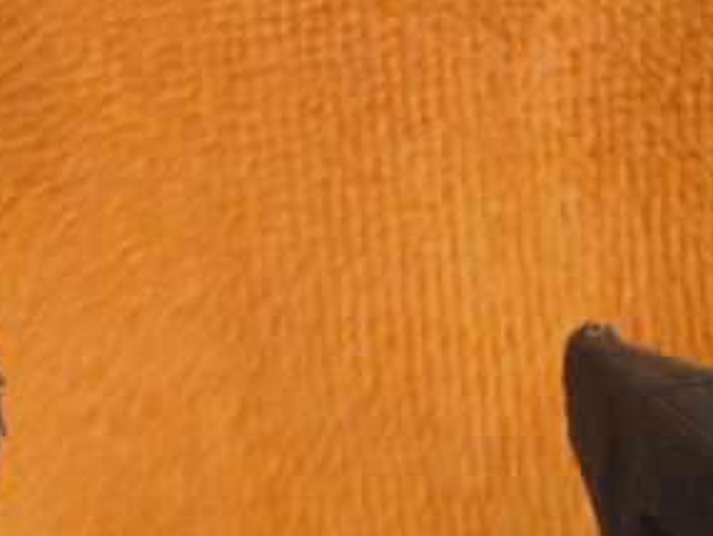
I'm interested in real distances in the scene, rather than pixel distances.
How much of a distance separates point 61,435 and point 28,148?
3.4cm

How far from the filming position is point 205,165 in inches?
6.87

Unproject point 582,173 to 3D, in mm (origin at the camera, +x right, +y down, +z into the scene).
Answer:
(24, -10, 173)

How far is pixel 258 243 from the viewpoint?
176 mm

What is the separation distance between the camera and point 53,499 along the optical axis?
18.5 cm

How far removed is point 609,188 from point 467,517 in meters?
0.041

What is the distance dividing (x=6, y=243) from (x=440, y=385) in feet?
0.169

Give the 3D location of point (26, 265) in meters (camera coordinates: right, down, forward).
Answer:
(-0.037, 0.000, 0.178)

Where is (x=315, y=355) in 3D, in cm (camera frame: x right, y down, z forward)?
(-0.5, 1.0, 17.9)

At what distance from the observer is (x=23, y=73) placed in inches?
6.82

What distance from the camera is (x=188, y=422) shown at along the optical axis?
0.182 m

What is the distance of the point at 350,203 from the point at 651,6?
38 mm

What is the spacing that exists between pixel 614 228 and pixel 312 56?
0.038 m

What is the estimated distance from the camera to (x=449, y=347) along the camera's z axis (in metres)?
0.178

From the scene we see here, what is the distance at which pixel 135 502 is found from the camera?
0.185m

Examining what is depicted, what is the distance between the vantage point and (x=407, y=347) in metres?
0.178

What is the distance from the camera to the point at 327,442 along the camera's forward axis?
181 mm
